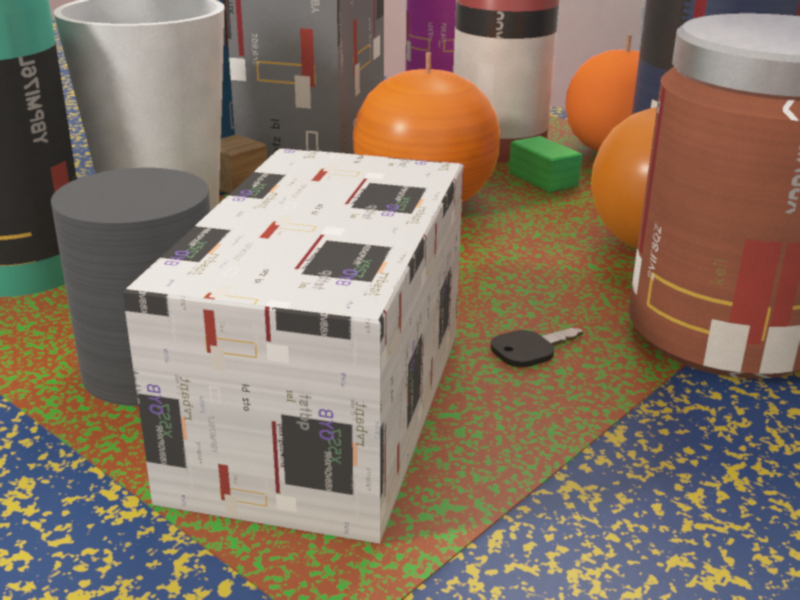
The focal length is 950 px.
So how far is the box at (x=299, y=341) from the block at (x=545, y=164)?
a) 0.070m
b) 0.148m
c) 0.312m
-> c) 0.312m
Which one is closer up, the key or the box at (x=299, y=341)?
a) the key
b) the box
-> b) the box
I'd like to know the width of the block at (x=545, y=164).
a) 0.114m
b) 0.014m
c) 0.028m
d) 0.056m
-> c) 0.028m
